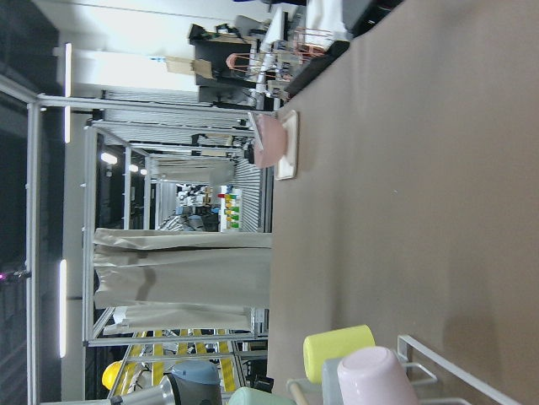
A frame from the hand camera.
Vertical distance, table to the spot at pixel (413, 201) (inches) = 0.0
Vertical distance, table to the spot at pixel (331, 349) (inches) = 5.4
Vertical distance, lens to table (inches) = 11.9
